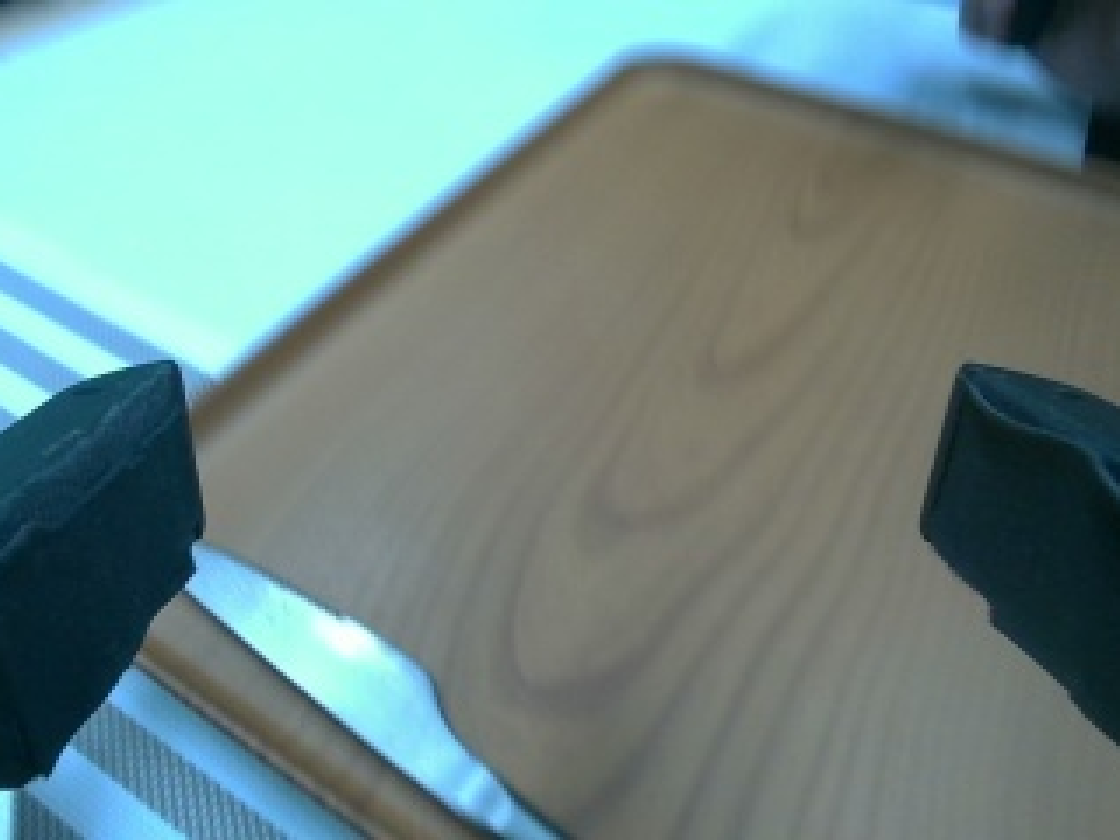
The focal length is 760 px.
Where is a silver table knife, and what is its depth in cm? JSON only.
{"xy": [330, 656], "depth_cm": 18.3}
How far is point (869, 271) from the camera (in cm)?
29.9
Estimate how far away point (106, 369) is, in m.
0.249
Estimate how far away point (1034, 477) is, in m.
0.073
